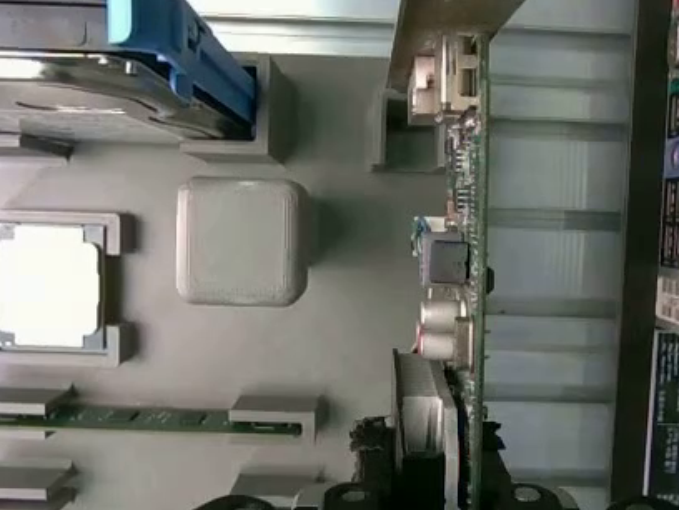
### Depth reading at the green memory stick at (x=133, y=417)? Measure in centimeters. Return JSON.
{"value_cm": 28.5}

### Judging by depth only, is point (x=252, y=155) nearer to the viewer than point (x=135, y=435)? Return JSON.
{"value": true}

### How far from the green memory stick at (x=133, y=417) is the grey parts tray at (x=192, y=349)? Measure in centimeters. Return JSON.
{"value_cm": 3.7}

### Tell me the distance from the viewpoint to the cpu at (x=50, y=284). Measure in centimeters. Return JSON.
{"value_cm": 28.1}

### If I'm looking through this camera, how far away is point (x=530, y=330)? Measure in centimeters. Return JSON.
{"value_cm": 29.1}

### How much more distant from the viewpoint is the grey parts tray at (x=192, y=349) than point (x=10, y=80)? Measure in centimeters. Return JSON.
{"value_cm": 14.7}

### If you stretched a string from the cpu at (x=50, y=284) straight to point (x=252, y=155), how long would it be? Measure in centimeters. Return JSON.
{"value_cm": 10.4}

